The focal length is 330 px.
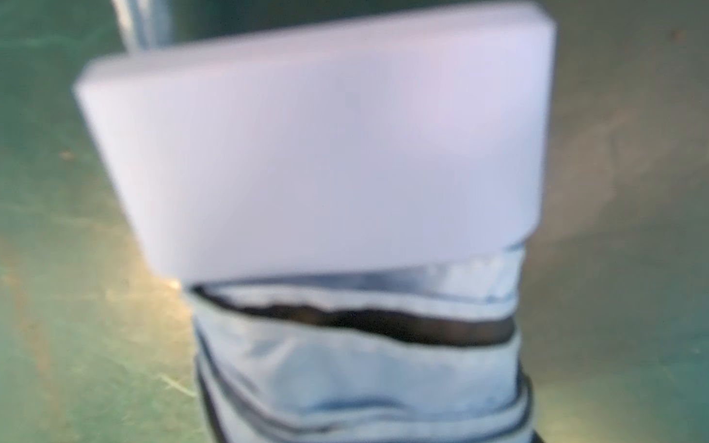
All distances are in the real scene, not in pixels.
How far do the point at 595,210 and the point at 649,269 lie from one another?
0.072 feet

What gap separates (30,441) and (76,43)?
0.118m

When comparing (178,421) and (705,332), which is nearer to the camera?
(705,332)

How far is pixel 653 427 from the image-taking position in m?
0.094

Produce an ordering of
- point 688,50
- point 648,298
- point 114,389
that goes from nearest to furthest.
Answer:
point 688,50 → point 648,298 → point 114,389

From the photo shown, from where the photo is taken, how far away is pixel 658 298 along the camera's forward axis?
7.3 cm

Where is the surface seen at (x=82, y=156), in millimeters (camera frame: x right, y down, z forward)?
(-52, -11, 66)

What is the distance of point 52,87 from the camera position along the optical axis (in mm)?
61

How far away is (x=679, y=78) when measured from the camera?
0.177 ft

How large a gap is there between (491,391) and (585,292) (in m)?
0.040

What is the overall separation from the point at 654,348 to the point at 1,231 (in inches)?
6.15

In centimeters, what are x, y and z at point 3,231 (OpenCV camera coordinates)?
(-7.4, 0.2, 7.4)

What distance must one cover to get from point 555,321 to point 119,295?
4.13 inches

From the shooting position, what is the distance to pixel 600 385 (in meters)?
0.086

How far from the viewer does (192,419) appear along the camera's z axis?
99mm

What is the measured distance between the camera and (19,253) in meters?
0.077

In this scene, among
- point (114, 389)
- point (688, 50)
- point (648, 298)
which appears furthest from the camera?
point (114, 389)

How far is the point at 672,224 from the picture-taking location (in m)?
0.065

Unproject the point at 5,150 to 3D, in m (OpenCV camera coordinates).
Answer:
(-0.066, -0.012, 0.067)

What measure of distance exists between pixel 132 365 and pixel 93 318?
0.052 ft

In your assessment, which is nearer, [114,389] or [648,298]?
[648,298]

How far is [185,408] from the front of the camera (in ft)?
0.318

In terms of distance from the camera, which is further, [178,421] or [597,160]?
[178,421]
